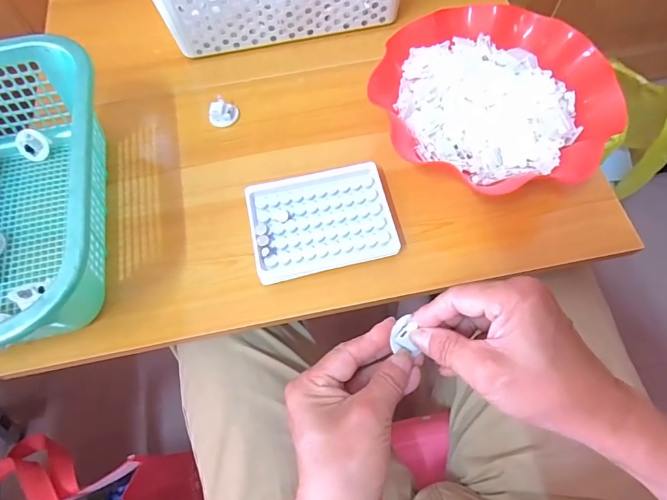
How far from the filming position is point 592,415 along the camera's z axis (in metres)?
0.235

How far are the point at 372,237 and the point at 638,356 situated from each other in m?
0.744

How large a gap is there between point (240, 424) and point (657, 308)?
0.893 metres

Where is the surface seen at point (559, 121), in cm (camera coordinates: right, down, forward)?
(21.6, -12.3, 40.4)

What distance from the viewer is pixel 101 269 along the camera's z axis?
385 mm

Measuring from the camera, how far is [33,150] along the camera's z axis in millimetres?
457

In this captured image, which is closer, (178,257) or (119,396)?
(178,257)

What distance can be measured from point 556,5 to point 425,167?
0.683m

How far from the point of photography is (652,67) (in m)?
1.130

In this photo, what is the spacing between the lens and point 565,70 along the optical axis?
1.451 ft

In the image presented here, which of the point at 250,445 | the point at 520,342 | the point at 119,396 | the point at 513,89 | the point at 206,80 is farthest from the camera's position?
the point at 119,396

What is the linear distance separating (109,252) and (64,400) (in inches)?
23.92

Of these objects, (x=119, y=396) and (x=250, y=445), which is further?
(x=119, y=396)

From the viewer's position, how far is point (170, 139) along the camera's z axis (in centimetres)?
47.5

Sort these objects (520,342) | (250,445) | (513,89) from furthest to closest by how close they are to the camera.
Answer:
(513,89), (250,445), (520,342)

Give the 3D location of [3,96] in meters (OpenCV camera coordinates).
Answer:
(-0.338, -0.158, 0.434)

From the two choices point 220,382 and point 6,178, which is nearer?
point 220,382

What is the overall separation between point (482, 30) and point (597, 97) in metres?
0.138

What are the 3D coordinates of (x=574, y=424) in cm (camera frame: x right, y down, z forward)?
(13.5, 9.7, 23.7)

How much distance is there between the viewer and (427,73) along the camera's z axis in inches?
17.19

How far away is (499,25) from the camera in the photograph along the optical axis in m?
0.458

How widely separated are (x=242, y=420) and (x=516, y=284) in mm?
271

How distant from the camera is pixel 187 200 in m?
0.439
